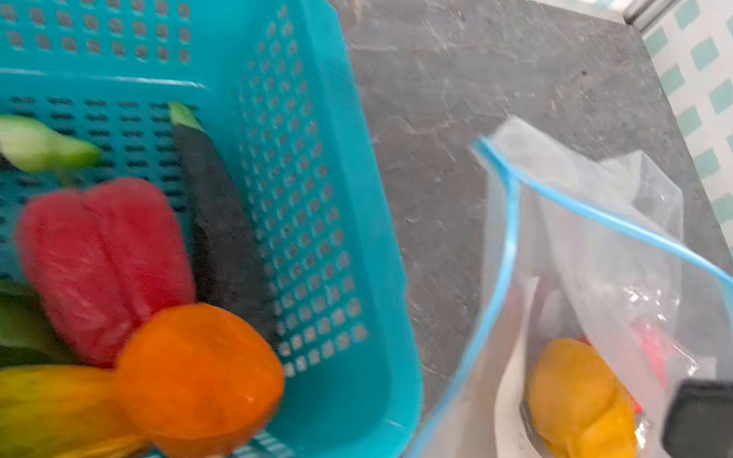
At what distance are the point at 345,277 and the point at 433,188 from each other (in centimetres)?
16.7

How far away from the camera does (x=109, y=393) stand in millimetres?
203

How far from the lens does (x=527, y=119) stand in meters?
0.44

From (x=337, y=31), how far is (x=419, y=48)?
192 millimetres

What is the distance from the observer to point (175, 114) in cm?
29.5

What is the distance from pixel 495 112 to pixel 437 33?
84mm

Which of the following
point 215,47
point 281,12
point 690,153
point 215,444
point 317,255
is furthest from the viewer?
point 690,153

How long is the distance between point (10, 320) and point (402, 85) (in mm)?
286

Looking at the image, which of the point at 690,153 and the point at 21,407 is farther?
the point at 690,153

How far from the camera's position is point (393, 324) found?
0.20 meters

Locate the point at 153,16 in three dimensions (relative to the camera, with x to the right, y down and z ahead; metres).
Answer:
(-0.108, -0.104, 0.285)

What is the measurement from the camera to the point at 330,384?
0.22m

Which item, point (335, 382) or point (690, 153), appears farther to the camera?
point (690, 153)

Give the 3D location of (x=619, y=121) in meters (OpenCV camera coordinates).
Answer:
(0.283, -0.113, 0.496)

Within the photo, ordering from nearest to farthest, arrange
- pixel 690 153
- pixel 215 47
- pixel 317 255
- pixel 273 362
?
pixel 273 362 → pixel 317 255 → pixel 215 47 → pixel 690 153

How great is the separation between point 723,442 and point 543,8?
513 mm

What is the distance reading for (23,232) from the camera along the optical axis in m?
0.21

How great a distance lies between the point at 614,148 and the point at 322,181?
379 mm

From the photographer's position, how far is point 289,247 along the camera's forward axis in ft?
0.85

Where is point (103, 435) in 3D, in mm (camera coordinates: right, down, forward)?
(-98, 75, 198)

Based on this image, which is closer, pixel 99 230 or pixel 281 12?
pixel 99 230

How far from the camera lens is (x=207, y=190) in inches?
10.54

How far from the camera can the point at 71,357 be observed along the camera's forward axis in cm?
23.0
